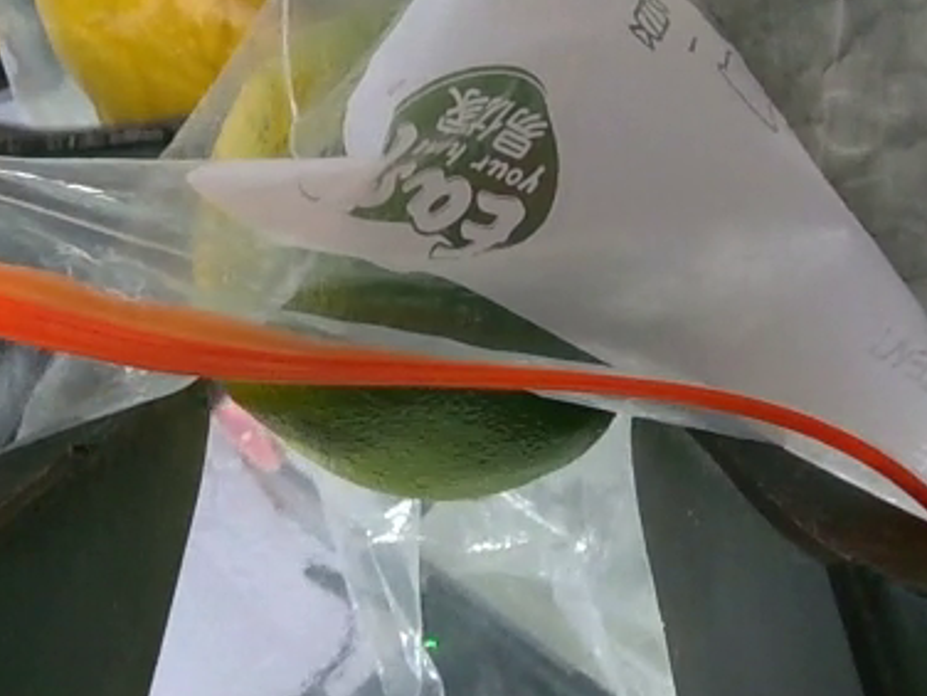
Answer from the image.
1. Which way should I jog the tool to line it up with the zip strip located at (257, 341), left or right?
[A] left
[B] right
[A]
